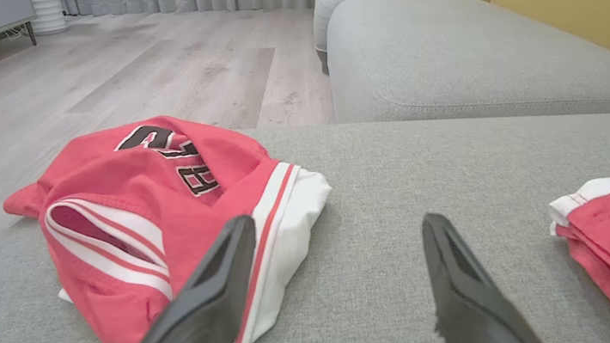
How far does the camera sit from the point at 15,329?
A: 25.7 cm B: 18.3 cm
A
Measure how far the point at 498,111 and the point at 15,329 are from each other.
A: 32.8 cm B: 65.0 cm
B
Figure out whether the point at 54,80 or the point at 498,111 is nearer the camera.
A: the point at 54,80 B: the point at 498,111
B
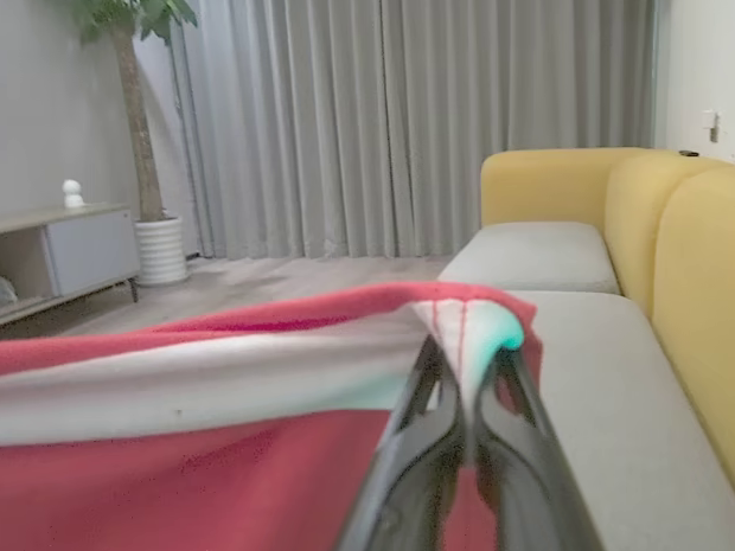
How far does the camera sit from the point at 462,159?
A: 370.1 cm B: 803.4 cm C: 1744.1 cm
A
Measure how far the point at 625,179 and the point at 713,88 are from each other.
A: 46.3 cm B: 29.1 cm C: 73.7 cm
A
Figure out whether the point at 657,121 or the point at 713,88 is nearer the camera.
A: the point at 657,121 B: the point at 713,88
B
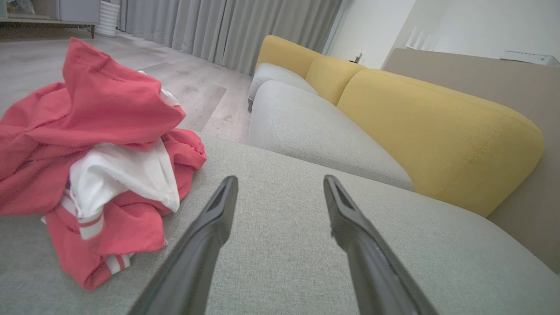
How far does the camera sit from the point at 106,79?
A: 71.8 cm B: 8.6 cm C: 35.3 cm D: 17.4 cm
D
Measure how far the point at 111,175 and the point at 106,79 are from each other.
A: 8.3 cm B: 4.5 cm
A
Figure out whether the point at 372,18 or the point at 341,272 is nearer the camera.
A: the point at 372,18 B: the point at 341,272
B
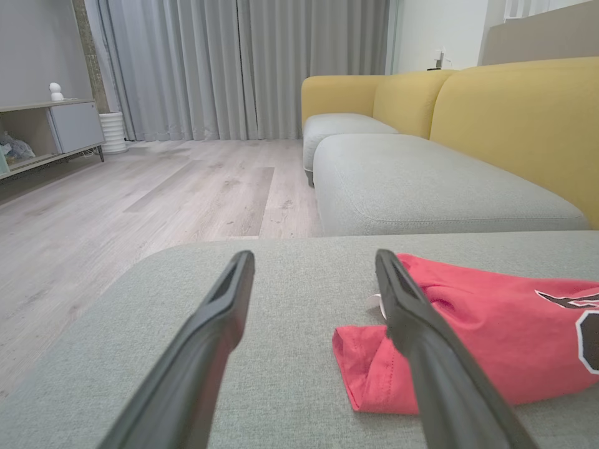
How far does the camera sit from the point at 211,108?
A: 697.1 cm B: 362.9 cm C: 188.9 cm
B
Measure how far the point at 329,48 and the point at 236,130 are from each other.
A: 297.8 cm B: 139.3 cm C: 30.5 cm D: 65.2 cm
B
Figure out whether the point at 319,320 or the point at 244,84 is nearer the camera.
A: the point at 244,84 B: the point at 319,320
B
